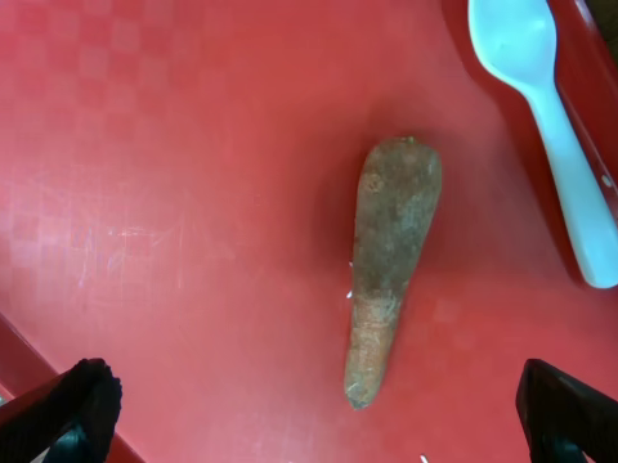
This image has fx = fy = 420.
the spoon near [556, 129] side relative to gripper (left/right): right
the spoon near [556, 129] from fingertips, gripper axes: right 103 mm, up 33 mm and forward 110 mm
